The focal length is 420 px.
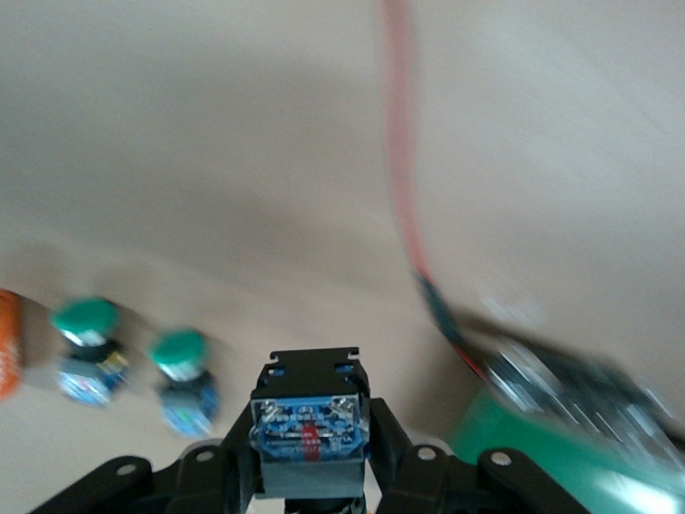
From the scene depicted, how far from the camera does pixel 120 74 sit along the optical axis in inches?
9.82

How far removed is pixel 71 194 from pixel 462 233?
26.7cm

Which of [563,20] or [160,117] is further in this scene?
[160,117]

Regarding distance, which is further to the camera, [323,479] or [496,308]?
[496,308]

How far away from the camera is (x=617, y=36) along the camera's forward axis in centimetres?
21.8

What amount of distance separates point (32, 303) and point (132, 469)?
11.44 inches

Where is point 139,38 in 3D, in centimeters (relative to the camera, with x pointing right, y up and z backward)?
(-12.1, 13.1, -24.0)

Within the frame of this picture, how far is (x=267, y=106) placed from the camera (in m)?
0.249

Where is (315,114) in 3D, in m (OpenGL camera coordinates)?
(-0.018, 0.088, -0.248)

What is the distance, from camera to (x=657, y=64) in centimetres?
22.1

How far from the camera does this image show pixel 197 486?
0.095 m

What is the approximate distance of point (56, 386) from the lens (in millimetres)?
356

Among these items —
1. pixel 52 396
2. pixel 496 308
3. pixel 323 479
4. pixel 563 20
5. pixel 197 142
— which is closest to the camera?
pixel 323 479

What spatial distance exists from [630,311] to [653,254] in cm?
4.1

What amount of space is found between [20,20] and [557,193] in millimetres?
335

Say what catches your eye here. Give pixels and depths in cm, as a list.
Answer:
- orange cylinder (8, 343): 31.2 cm

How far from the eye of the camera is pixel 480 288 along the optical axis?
11.05 inches

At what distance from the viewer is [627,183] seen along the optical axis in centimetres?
24.5
